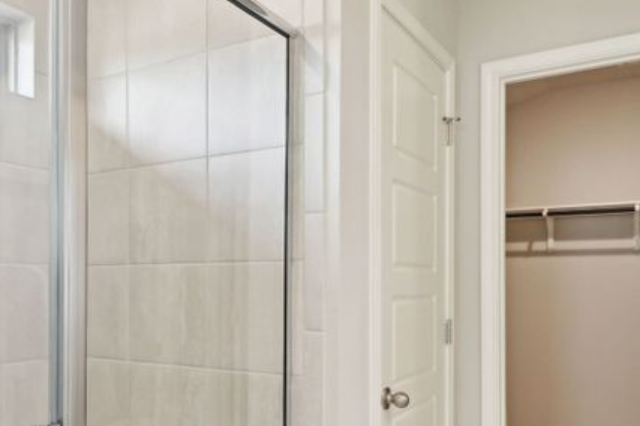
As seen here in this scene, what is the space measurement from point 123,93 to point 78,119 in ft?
0.79

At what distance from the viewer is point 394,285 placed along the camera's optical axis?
6.86 feet

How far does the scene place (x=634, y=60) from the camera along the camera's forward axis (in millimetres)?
2650

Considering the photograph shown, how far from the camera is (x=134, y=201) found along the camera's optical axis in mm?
1409

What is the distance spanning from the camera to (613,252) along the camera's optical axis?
515 cm

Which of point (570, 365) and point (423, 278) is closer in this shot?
point (423, 278)

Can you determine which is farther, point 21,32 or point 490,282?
point 490,282

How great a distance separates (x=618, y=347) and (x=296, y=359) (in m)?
3.99

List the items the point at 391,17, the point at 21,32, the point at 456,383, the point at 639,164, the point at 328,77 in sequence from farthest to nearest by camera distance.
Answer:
the point at 639,164
the point at 456,383
the point at 391,17
the point at 328,77
the point at 21,32

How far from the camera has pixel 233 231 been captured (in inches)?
66.3

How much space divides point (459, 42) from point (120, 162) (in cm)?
183

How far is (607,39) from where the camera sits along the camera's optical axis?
2641 mm

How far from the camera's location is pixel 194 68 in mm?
1633

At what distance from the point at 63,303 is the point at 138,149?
17.4 inches

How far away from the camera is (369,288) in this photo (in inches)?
74.6

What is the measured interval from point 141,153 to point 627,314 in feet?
14.6

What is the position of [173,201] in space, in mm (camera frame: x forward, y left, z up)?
(1547, 349, 27)

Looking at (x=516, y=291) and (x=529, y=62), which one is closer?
(x=529, y=62)

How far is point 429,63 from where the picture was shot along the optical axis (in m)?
2.49

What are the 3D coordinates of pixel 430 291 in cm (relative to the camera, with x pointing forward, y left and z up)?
(243, -37, -28)

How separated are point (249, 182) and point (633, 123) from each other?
4.10 m

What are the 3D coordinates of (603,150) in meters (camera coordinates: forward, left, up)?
(5.18, -1.90, 0.39)

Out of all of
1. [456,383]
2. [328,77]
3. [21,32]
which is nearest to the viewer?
[21,32]
